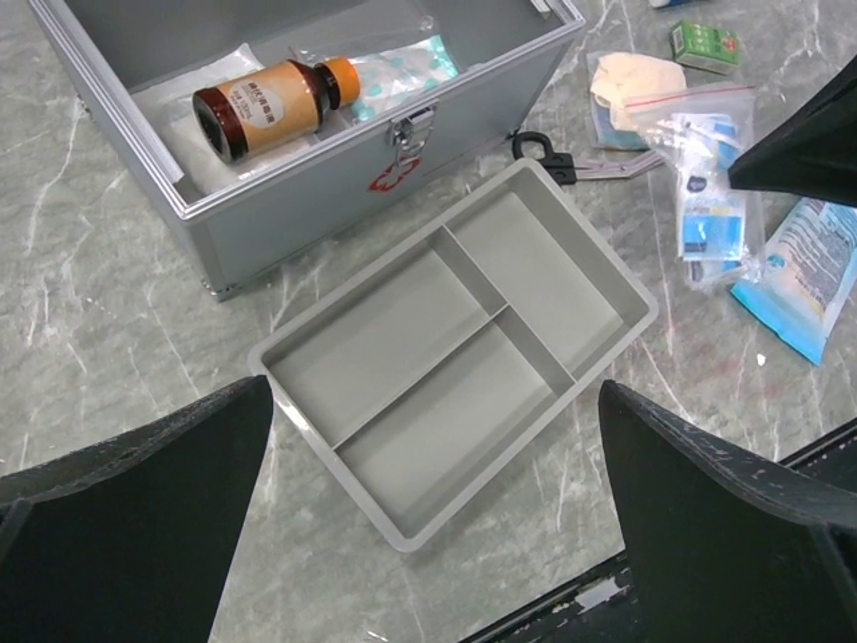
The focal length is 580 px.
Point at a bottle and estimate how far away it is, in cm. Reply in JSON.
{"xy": [267, 107], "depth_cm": 33.8}
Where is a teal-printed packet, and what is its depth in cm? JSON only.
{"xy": [818, 248], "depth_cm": 47.8}
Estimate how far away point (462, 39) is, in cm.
42.1
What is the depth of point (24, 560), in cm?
6.5
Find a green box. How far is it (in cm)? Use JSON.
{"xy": [705, 46], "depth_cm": 50.1}
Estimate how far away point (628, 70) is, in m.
0.475
